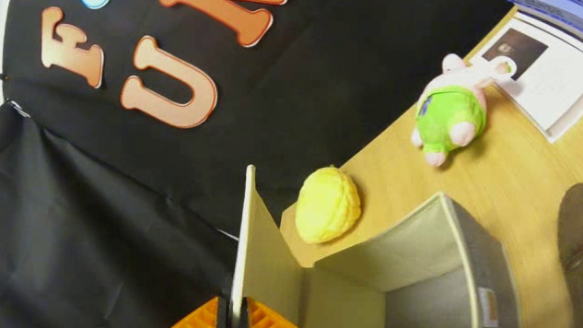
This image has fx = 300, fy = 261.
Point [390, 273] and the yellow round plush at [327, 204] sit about 0.28 m from each other.
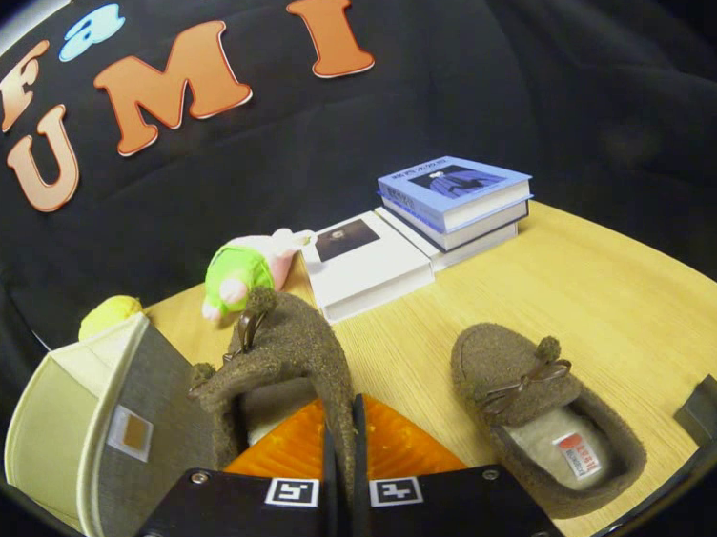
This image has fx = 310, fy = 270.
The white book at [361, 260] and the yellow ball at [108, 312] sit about 0.50 m from each other.
